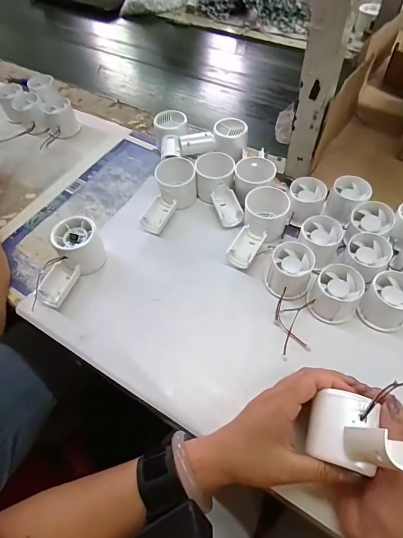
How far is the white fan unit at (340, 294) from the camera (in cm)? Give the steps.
Edge pixels: (350, 266), (322, 321)
Physical size ≈ 7.4 cm
Apparent size = √((350 - 322)² + (321 - 266)²) = 62 px
Focal length ≈ 340 px
Distance = focal length × physical size / apparent size = 340 × 7.4 / 62 = 40.6 cm
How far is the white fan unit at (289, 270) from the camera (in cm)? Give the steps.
Edge pixels: (297, 241), (279, 297)
Physical size ≈ 7.4 cm
Apparent size = √((297 - 279)² + (297 - 241)²) = 59 px
Distance = focal length × physical size / apparent size = 340 × 7.4 / 59 = 42.6 cm
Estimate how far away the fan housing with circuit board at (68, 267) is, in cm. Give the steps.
Edge pixels: (84, 216), (57, 309)
Physical size ≈ 12.7 cm
Apparent size = √((84 - 57)² + (309 - 216)²) = 97 px
Distance = focal length × physical size / apparent size = 340 × 12.7 / 97 = 44.5 cm
